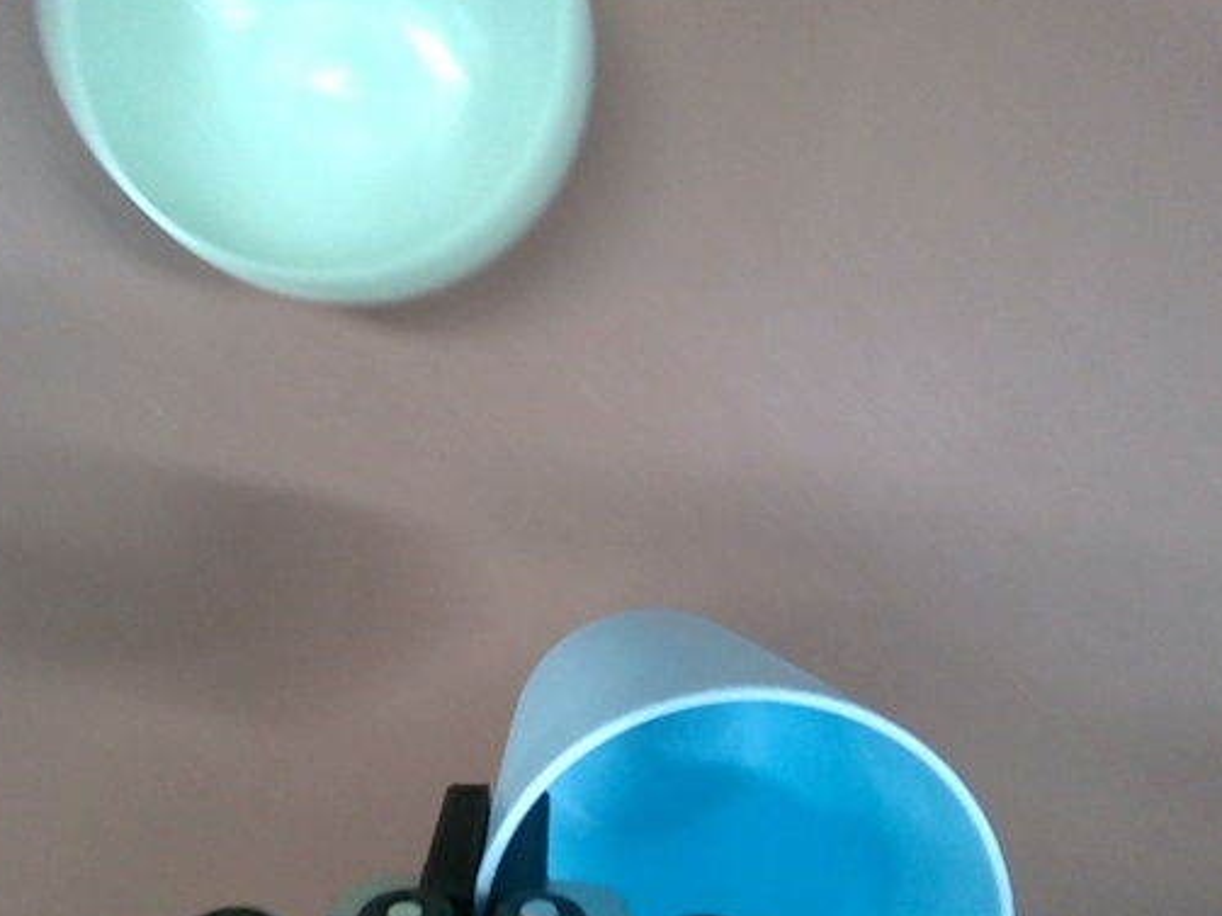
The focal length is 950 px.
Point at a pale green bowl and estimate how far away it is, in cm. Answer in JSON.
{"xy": [343, 110], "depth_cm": 28.8}
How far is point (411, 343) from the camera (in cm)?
31.3
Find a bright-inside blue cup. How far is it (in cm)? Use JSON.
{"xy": [717, 783], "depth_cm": 20.8}
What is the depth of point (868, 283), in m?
0.334
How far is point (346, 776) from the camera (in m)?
0.336
